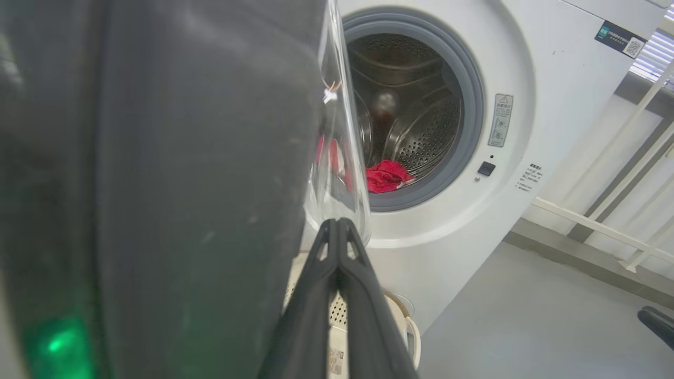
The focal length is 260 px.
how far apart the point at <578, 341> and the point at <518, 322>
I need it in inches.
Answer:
Around 10 inches.
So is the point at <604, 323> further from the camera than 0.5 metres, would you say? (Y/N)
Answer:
Y.
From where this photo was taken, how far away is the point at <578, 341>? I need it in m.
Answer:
Around 0.87 metres.
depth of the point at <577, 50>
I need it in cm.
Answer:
Around 34 centimetres.
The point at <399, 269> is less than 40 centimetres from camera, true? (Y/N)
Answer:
N.
